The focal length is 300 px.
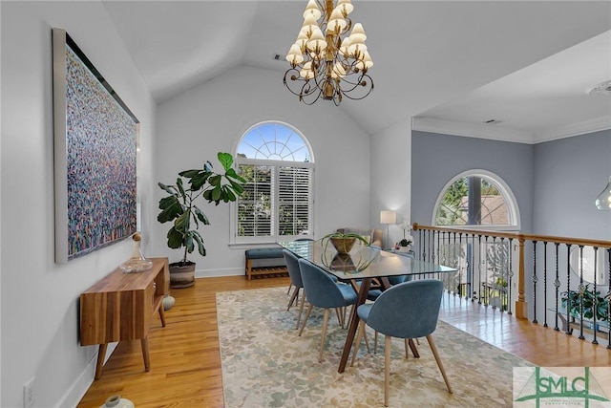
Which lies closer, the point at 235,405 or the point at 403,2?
the point at 235,405

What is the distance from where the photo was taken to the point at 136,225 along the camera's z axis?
11.2ft

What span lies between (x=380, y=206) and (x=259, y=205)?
2.46 meters

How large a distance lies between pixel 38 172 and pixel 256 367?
1.95 metres

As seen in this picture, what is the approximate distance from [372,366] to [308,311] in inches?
30.2

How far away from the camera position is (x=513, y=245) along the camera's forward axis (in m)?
5.77

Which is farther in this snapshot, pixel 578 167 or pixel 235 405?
pixel 578 167

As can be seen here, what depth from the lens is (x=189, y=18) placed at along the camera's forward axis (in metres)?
3.14

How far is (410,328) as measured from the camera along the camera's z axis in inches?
77.8

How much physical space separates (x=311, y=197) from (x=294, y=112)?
1734 mm

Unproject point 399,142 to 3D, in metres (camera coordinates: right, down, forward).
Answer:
(1.77, -1.15, 5.58)

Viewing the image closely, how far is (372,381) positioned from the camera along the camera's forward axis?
215 centimetres

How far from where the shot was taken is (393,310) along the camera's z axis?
6.38 feet

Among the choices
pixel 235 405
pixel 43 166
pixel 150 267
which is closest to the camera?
pixel 43 166

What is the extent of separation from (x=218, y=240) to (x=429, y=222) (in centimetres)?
389

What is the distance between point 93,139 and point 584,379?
398cm

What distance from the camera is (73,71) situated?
5.94 ft

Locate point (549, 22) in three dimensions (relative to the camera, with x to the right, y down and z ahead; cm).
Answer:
(237, -176, 288)

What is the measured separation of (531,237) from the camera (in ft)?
10.8

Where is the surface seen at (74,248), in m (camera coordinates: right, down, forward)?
(-1.42, 0.28, 1.82)

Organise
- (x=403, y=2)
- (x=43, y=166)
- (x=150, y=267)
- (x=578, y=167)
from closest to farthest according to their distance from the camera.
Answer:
(x=43, y=166) < (x=150, y=267) < (x=403, y=2) < (x=578, y=167)

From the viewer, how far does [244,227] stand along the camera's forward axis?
221 inches

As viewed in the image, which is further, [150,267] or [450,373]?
[150,267]
